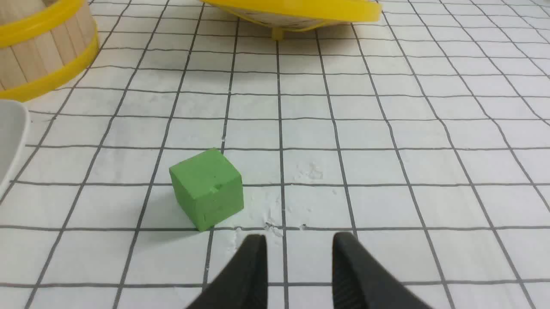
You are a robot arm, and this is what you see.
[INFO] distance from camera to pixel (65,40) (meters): 0.374
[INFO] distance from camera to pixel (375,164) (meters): 0.320
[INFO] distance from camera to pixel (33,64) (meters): 0.353
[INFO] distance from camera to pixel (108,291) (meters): 0.231
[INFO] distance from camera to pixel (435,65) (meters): 0.443
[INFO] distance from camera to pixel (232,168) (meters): 0.257
